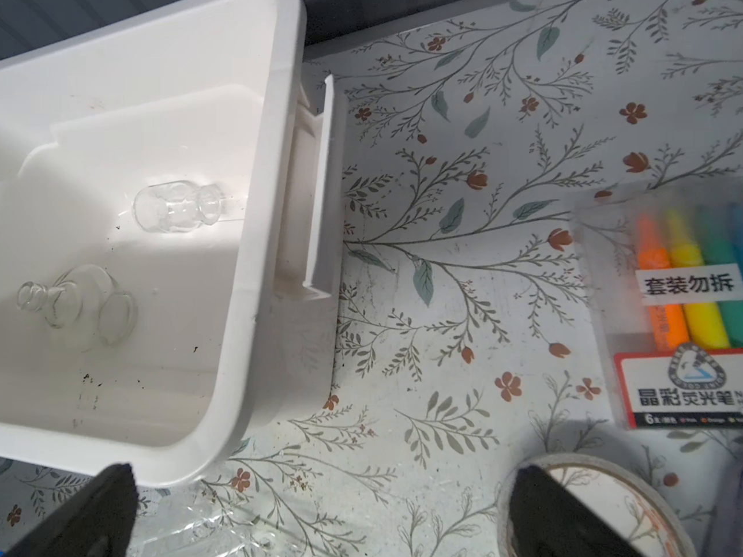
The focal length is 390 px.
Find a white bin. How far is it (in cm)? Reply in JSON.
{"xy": [169, 96], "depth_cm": 29.1}
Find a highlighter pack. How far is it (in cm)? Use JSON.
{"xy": [711, 360], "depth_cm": 21.4}
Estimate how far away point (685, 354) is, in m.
0.219
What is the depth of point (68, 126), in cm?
32.2
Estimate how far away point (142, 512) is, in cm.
32.1
